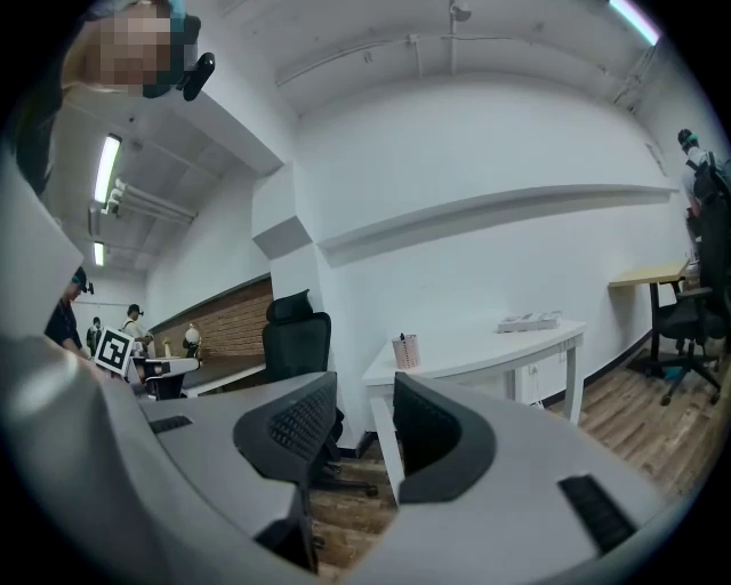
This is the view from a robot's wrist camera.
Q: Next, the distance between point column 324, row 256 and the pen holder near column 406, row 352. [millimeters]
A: 908 mm
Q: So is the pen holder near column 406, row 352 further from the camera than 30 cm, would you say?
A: Yes
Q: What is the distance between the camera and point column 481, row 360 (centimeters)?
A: 44.0 cm
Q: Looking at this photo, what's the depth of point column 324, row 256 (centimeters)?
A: 120.6 cm
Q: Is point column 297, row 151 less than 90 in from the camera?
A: Yes
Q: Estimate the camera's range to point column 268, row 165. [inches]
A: 41.2 in
